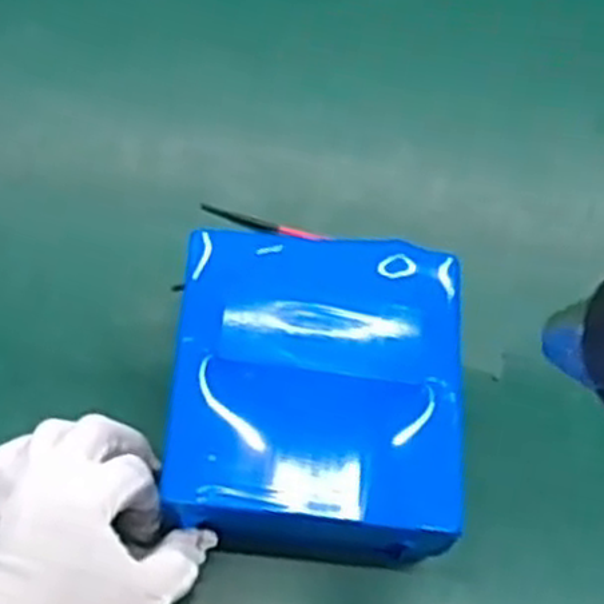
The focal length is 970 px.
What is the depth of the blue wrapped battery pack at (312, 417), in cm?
48.6
